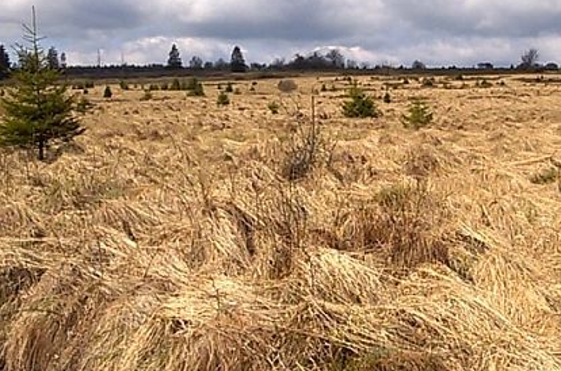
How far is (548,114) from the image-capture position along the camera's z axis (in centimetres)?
2542

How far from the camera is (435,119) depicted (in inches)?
934

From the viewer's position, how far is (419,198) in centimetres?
769

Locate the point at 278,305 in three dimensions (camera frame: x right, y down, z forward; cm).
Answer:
(-1, 79, 498)

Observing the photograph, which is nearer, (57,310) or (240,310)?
(240,310)

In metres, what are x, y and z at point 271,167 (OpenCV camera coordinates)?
(-0.11, -0.24, 10.13)

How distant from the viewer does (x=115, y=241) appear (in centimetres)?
703

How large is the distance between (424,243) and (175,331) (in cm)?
232

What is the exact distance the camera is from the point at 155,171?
11300 millimetres

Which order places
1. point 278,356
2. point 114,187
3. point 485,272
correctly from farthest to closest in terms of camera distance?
1. point 114,187
2. point 485,272
3. point 278,356

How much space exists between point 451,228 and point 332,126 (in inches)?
548

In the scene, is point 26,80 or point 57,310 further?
point 26,80

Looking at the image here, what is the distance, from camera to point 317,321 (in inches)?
186

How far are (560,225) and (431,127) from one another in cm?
1284

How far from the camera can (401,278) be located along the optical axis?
553cm

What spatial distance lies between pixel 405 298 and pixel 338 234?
5.43 ft

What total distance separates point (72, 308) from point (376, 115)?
68.0ft

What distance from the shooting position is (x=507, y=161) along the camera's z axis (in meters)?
12.0

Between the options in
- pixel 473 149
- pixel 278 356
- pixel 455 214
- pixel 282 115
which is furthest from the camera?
pixel 282 115

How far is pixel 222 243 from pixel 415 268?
170cm

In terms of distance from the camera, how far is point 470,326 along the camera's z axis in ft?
14.7

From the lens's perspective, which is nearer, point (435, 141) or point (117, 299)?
point (117, 299)

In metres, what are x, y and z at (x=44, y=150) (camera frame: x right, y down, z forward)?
(-4.72, -0.69, 15.78)
